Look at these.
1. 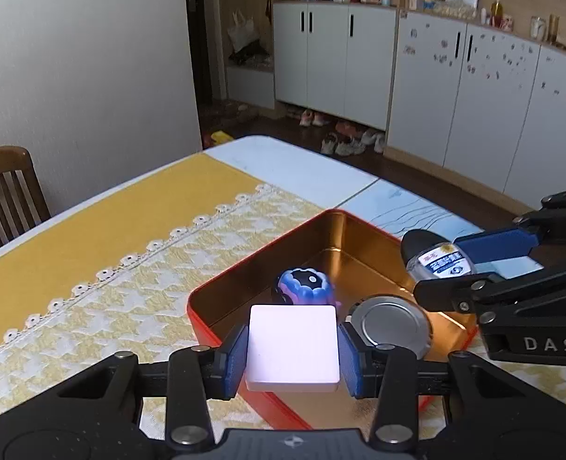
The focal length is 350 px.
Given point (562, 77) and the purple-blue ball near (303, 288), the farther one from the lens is point (562, 77).
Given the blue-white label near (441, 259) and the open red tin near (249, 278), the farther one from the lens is the open red tin.
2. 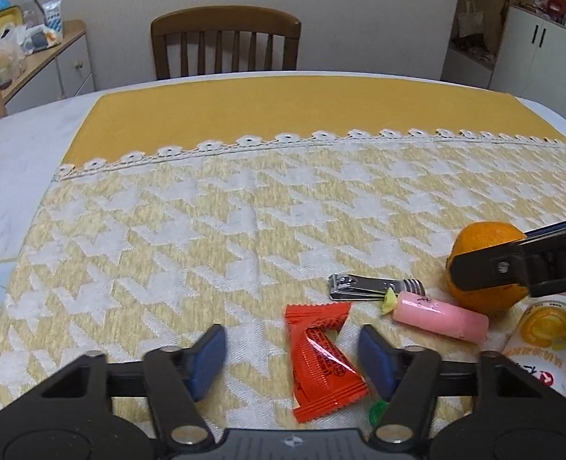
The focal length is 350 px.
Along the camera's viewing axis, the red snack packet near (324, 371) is 14 cm out.
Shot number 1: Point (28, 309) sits 32 cm from the camera.
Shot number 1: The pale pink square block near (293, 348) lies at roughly 14 cm from the camera.
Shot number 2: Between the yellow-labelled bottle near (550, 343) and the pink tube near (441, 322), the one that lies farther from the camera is the pink tube.
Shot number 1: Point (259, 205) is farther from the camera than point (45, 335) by 17 cm.
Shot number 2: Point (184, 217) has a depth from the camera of 23 cm.
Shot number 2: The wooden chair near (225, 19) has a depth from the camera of 86 cm.
